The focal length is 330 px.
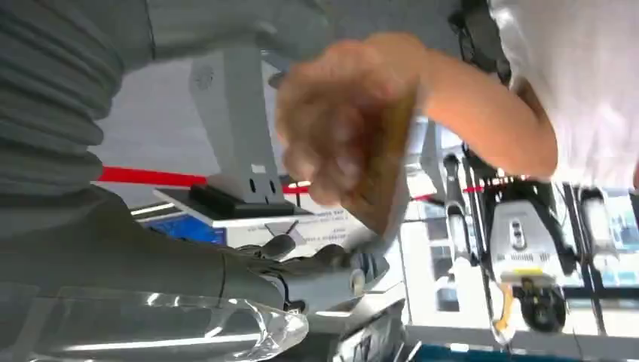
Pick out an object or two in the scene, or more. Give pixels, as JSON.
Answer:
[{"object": "card", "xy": [385, 177]}]

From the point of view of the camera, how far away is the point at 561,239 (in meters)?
1.460

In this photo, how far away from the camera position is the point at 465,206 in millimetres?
1738

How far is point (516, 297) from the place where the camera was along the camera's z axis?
1.634 meters

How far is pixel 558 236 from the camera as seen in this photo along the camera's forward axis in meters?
1.463

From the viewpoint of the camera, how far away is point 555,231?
1.469 m

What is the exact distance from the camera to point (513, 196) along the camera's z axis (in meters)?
1.559

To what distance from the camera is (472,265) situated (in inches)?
67.04

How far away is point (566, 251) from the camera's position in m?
1.449
